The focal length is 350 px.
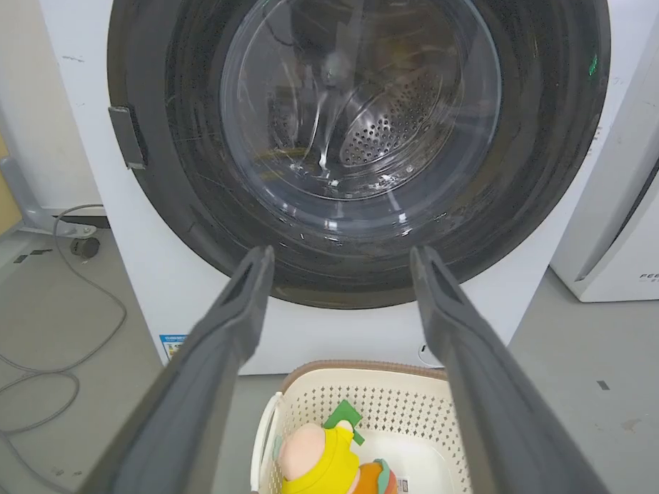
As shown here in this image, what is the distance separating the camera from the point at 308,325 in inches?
21.91

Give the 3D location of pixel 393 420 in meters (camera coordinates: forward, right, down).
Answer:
(0.550, 0.099, 0.276)

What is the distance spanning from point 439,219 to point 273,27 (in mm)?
289

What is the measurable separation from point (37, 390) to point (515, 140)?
2.836 ft

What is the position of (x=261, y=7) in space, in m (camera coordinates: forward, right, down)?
(0.328, -0.066, -0.232)

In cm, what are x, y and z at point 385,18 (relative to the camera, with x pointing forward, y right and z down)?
(34.4, 5.7, -23.5)

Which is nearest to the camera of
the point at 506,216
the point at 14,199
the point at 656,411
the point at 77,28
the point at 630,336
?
the point at 77,28

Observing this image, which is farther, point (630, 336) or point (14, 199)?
point (14, 199)

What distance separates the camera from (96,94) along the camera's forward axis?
0.348m

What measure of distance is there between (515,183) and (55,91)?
3.304 ft

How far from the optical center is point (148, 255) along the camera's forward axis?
1.532 feet

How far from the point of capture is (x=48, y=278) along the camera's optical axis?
881mm

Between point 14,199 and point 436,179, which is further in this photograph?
point 14,199

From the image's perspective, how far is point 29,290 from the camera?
848 millimetres

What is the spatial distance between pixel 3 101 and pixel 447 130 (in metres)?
1.027

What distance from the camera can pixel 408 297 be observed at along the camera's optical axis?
0.470m

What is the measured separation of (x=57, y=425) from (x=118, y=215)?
41.6cm

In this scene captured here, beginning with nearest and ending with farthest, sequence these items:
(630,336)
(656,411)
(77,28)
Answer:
(77,28) < (656,411) < (630,336)

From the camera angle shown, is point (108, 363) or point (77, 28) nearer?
point (77, 28)

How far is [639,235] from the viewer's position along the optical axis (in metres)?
0.676

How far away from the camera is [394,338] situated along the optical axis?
583 millimetres

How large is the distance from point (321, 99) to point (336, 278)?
0.725 feet

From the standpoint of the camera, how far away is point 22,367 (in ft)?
2.207
